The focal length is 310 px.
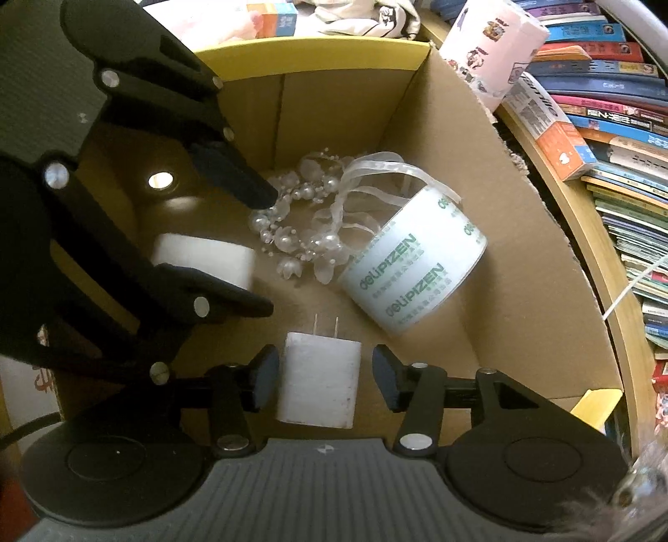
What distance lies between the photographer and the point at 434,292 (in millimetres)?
137

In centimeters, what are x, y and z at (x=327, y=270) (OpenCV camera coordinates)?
(0.3, -0.5, 19.5)

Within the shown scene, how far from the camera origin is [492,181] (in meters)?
0.15

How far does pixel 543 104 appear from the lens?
0.791 ft

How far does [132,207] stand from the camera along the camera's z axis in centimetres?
19.4

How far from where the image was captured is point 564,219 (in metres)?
0.28

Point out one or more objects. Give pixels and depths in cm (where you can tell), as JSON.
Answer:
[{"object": "pink printed cylinder", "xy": [493, 46], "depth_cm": 18.4}, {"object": "white charger plug", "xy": [320, 380], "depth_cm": 13.3}, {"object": "bead-and-ribbon garland", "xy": [307, 236], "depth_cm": 20.1}, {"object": "yellow cardboard box", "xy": [334, 46], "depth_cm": 13.7}, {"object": "tape roll", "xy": [413, 267], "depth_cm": 13.9}, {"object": "white block", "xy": [205, 259]}]

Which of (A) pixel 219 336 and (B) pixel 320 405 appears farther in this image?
(A) pixel 219 336

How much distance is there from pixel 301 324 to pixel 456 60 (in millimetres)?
272

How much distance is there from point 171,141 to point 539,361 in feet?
0.84

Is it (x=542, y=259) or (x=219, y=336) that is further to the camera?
(x=219, y=336)

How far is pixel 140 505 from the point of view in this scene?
3.5cm

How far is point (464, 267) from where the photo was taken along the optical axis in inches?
5.33

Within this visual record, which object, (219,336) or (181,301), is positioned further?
(219,336)

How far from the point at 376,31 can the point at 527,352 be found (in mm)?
405

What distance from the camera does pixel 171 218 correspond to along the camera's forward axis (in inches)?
7.98

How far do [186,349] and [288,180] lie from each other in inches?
5.22

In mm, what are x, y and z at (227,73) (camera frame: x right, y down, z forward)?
(-50, -106, 131)
